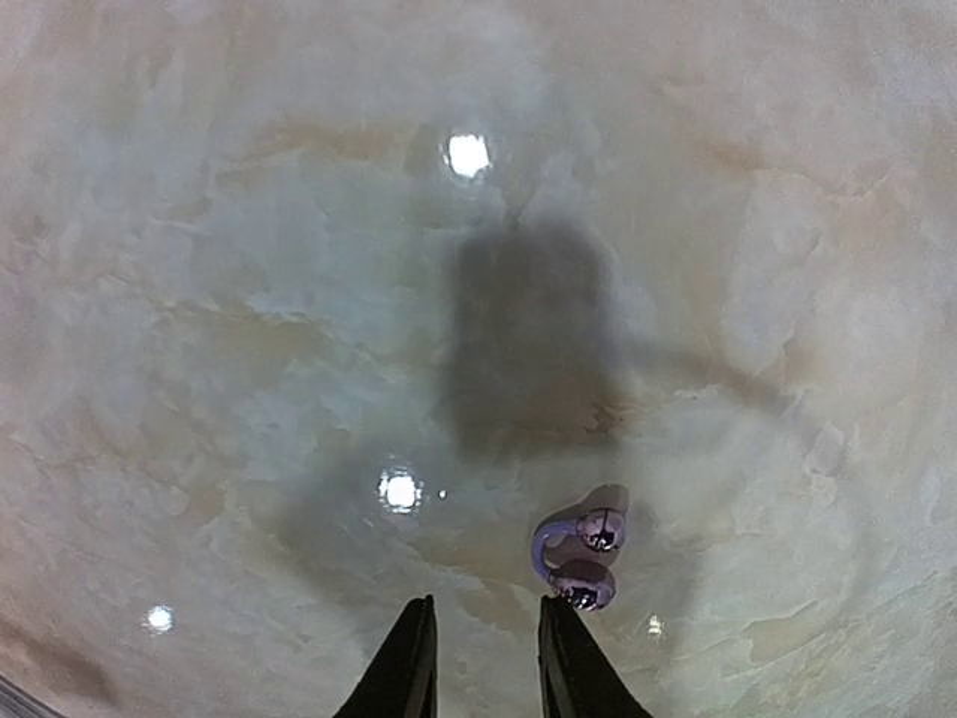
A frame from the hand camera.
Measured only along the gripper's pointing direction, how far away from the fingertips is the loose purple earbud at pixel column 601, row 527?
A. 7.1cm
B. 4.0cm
B.
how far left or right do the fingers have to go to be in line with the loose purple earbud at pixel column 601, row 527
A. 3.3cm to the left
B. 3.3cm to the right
B.
